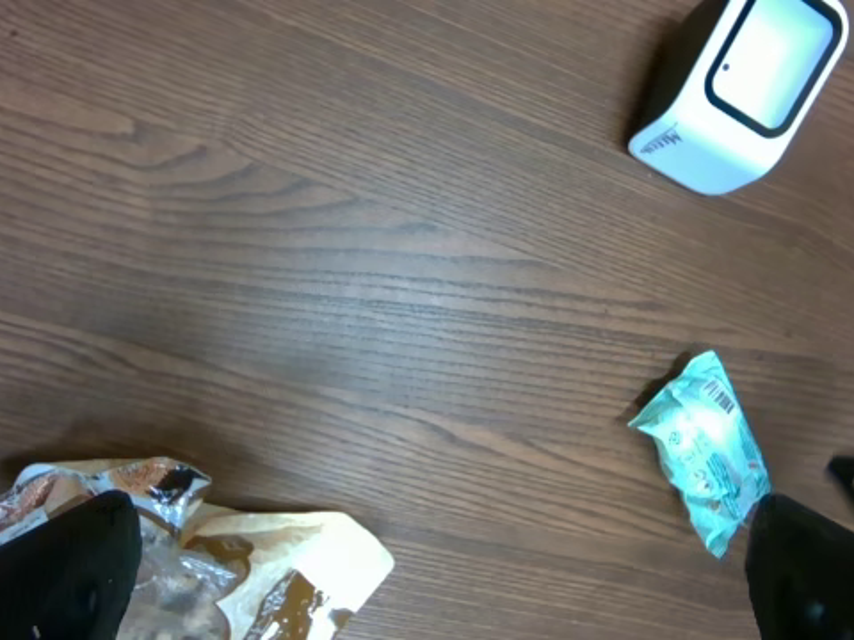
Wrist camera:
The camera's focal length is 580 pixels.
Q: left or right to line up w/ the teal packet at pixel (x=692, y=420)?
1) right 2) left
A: 1)
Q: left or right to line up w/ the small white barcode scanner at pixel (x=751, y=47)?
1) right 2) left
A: 1)
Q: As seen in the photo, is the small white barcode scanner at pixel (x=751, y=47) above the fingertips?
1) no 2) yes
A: 2)
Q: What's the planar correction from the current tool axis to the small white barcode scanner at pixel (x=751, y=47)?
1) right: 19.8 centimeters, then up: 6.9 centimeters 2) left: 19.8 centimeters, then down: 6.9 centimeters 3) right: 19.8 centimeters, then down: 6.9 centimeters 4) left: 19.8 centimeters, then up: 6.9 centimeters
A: 1)
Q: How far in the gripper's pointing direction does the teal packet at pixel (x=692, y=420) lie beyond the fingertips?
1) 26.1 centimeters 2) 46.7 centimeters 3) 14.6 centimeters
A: 1)
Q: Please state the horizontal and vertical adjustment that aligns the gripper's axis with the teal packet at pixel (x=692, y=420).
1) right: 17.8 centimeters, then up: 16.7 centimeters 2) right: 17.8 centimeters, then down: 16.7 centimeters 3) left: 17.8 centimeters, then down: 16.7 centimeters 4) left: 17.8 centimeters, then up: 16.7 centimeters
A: 2)
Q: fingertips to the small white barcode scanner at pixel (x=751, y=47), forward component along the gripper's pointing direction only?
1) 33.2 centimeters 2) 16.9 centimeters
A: 1)
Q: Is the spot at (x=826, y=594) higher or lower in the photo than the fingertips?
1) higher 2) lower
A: 2)
